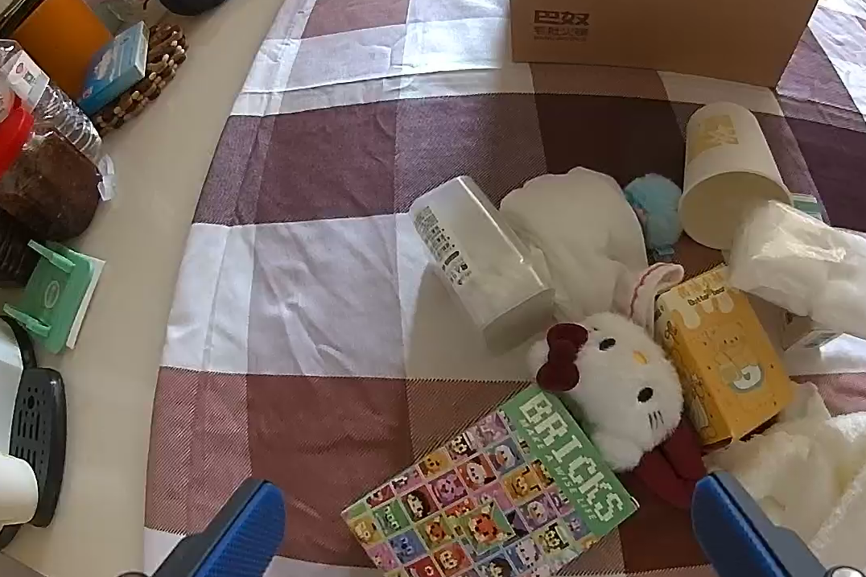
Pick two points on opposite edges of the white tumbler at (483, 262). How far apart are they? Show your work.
Real size ≈ 3.8 cm
Opposite edges: (450, 285), (517, 239)
Apparent size = √((517 − 450)² + (285 − 239)²) = 81 px
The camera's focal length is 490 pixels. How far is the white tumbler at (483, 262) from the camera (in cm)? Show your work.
Depth = focal length × real size ÷ apparent size = 490 × 3.8 ÷ 81 = 23.0 cm
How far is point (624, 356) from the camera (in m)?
0.210
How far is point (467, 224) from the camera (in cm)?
23.0
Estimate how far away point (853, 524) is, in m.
0.170
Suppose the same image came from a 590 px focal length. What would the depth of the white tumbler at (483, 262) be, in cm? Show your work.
Depth = focal length × real size ÷ apparent size = 590 × 3.8 ÷ 81 = 27.7 cm
